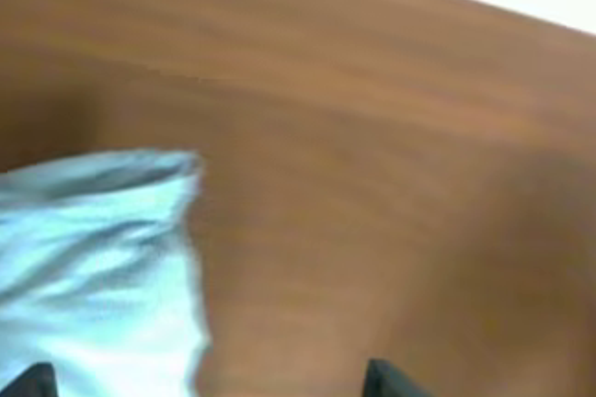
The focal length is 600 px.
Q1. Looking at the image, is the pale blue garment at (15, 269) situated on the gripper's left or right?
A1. Left.

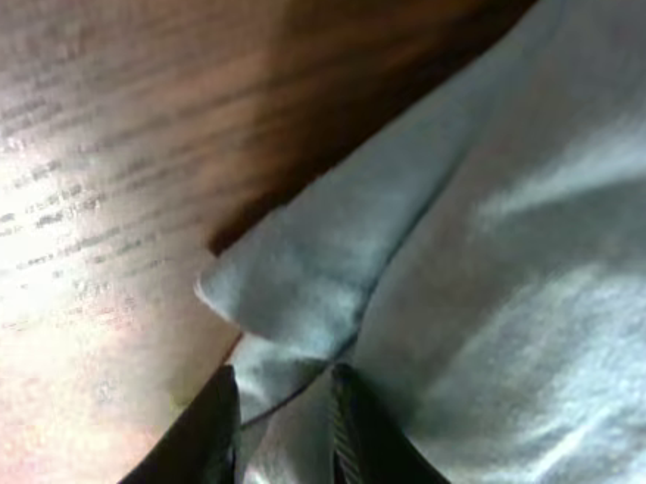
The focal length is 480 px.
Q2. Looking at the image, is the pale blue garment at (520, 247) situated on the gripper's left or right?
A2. Right.

